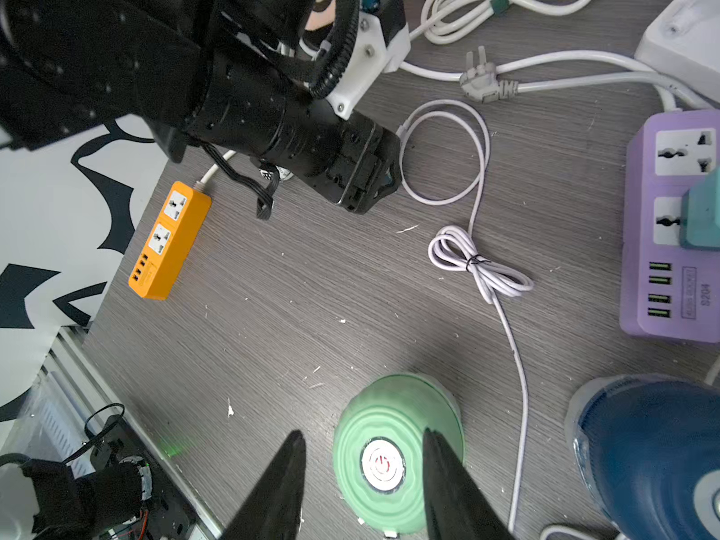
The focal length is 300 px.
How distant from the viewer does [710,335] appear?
0.626ft

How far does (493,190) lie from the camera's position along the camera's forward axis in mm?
294

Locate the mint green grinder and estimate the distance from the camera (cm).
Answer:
[397, 458], 18.0 cm

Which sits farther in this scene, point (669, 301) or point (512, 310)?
point (512, 310)

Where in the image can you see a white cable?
(520,375)

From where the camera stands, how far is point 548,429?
0.242 metres

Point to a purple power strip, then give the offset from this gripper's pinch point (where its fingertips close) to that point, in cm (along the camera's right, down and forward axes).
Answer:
(677,299), offset (21.5, -3.3, 10.7)

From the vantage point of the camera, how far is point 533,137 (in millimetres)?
288

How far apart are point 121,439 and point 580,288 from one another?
57.7 centimetres

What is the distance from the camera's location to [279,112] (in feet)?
0.607

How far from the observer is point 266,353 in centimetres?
36.9

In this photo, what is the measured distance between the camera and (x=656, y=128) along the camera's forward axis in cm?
22.4

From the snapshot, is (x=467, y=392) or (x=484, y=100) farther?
(x=484, y=100)

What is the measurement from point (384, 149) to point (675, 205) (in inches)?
8.45

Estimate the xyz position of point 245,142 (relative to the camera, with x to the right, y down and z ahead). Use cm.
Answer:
(-6.9, -7.1, 18.4)

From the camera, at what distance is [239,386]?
0.376 m

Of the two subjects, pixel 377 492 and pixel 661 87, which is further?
pixel 661 87

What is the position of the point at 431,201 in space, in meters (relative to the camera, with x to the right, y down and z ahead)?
(0.075, -0.067, 0.317)

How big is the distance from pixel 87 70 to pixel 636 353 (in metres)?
0.362

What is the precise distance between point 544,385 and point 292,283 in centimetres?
27.8
